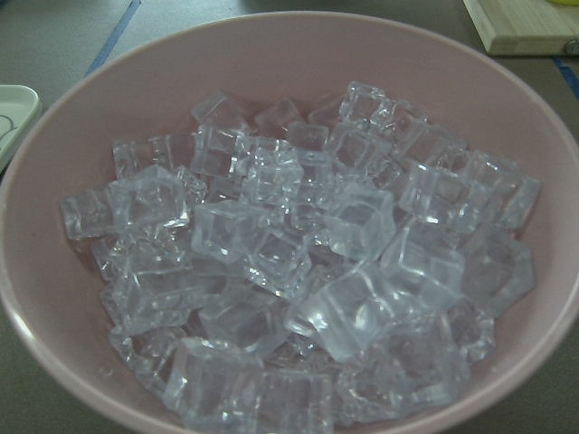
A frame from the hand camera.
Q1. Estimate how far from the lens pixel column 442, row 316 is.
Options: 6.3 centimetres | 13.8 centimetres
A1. 13.8 centimetres

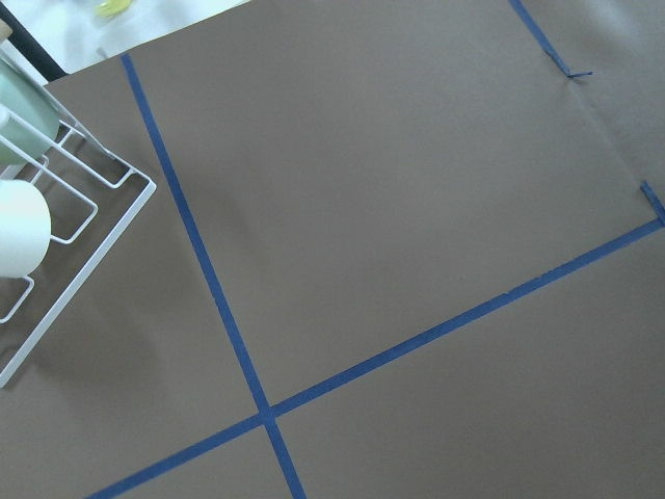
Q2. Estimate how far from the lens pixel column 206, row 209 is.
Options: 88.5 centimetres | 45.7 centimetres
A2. 45.7 centimetres

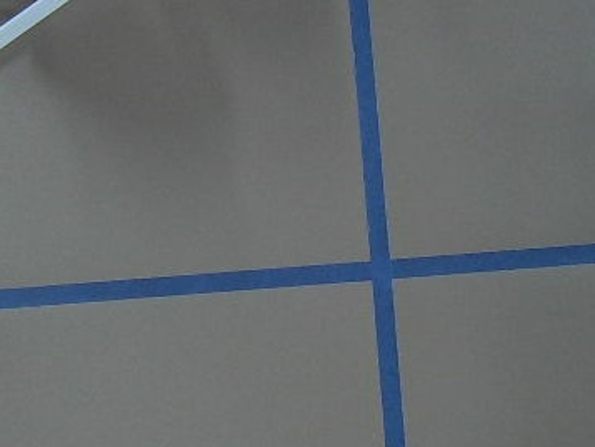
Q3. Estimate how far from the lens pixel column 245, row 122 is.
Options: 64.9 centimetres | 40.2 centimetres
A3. 40.2 centimetres

